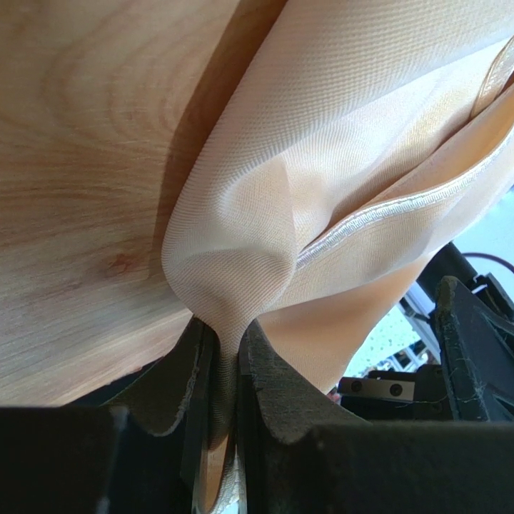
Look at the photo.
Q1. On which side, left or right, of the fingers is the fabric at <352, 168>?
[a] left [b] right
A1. b

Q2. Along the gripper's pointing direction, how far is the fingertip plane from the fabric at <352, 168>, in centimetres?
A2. 1.7 centimetres

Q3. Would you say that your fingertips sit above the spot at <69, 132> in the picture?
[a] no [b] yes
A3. a

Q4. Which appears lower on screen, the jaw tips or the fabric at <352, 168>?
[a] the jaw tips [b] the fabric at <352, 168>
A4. a

